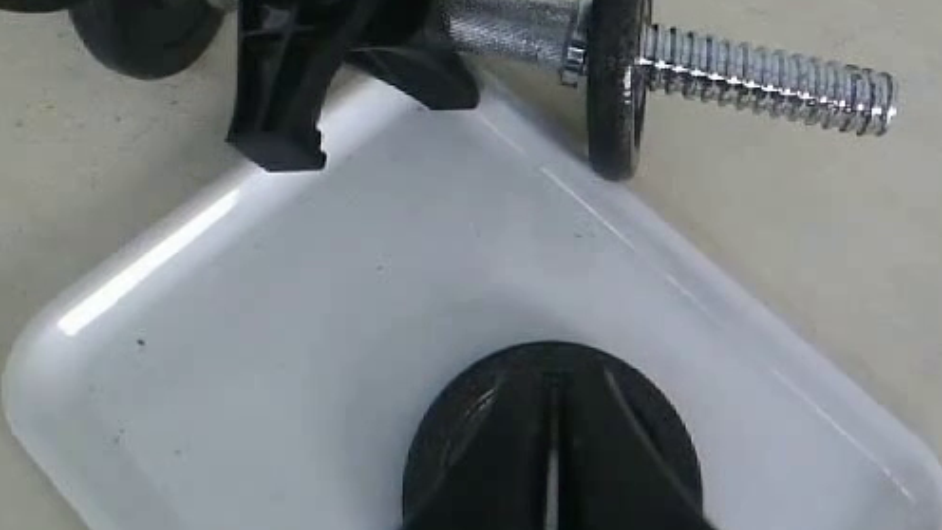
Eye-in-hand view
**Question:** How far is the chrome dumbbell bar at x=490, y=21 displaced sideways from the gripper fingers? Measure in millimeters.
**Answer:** Left: 22 millimeters

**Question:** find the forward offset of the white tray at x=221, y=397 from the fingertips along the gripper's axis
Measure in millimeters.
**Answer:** 156 millimeters

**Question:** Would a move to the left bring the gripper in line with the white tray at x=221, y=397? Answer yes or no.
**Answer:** Yes

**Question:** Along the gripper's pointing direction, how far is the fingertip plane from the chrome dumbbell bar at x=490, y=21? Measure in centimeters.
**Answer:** 18.7 centimeters

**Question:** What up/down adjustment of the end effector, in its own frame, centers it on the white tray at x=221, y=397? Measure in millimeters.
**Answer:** Down: 96 millimeters

